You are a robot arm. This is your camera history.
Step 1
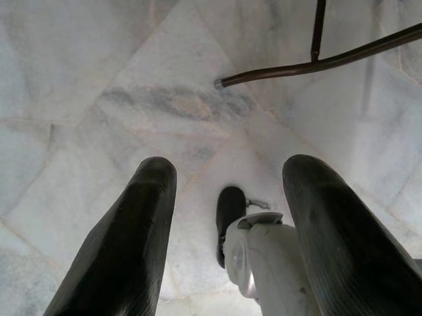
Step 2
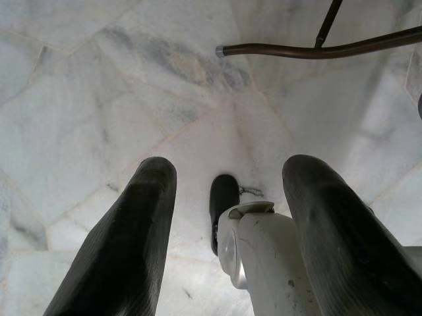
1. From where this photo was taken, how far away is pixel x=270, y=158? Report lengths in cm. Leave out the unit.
65.0
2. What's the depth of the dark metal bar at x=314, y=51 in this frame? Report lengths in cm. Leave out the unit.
49.8
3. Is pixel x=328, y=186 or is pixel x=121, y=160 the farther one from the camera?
pixel x=121, y=160
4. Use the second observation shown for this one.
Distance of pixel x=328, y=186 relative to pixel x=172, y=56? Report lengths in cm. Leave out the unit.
63.9
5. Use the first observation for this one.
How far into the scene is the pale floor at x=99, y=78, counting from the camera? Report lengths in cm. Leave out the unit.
66.9
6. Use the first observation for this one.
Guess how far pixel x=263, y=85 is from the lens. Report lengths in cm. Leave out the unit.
66.4
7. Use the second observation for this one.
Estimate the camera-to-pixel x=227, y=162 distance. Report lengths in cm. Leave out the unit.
64.9
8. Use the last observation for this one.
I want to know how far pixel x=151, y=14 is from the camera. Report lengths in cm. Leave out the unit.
64.7
